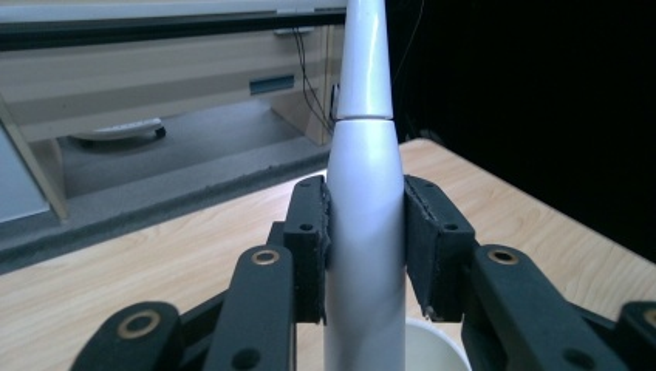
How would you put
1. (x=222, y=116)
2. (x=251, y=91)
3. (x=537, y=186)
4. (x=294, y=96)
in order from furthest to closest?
(x=222, y=116) > (x=294, y=96) > (x=251, y=91) > (x=537, y=186)

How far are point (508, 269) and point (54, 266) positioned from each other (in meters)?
0.439

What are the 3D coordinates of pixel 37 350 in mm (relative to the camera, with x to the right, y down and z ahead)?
(-246, 141, 284)

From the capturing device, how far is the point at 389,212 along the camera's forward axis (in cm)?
9.3

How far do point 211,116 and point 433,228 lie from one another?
1.882m

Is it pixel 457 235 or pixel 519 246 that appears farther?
pixel 519 246

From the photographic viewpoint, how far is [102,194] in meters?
1.241

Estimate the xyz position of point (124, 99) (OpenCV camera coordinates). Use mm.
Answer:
(-666, -281, 1096)

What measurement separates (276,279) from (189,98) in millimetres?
1295

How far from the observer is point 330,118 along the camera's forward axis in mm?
1592

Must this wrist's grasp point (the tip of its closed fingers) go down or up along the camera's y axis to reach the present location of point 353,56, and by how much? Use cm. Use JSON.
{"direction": "up", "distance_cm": 4.4}

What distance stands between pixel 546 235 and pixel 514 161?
2.126 ft

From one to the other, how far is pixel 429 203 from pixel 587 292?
0.400 m

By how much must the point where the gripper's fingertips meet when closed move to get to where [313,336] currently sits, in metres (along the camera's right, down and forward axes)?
(-0.023, 0.133, 0.196)

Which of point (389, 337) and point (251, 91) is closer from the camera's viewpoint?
point (389, 337)

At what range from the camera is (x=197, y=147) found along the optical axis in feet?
5.059

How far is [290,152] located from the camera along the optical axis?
156.0 centimetres

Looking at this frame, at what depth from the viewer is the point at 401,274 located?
0.317 ft

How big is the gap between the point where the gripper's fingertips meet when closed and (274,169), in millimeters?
1352

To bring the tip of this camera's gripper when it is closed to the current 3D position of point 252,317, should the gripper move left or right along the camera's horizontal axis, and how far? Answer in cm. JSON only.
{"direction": "left", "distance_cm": 2.3}

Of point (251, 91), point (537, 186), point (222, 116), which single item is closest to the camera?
point (537, 186)

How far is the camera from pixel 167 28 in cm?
98.9

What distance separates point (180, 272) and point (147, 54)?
0.967m

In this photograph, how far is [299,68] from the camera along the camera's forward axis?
1.405 meters

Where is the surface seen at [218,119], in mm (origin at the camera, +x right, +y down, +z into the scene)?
(-574, -348, 1786)

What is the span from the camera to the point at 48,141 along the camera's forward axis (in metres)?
1.304

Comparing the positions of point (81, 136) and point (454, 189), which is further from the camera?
point (81, 136)
